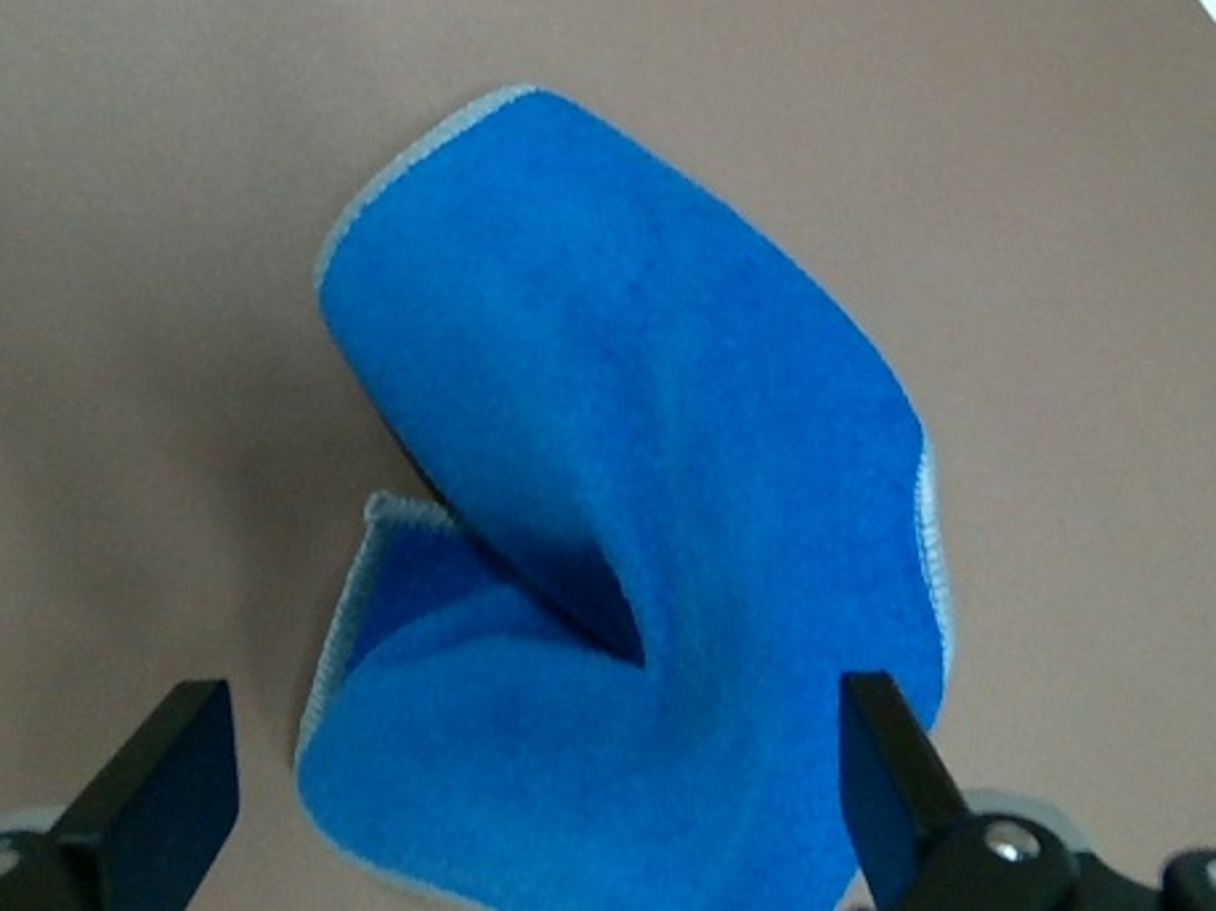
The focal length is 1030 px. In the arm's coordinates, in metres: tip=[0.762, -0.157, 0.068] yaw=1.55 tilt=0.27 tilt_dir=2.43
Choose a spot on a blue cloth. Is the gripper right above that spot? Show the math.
Blue cloth: pixel (569, 729)
Going straight down, the gripper lands at: (521, 644)
Offset right in the picture ≈ 0.008 m
Offset up in the picture ≈ -0.015 m
Picture right, in the arm's axes = (cos(yaw), sin(yaw)) = (cos(1.55), sin(1.55)) = (0.021, 1.000)
Picture up, in the arm's axes = (-sin(yaw), cos(yaw)) = (-1.000, 0.021)
Move = offset right * picture right + offset up * picture up = 0.008 * (0.021, 1.000) + (-0.015) * (-1.000, 0.021) = (0.015, 0.008) m
Target = tip + move = (0.762, -0.157) + (0.015, 0.008) = (0.777, -0.149) m
Distance to move = sqrt(0.015^2 + 0.008^2) = 0.017 m
Lined up (within 0.02 m)? 0.017 < 0.02, so yes
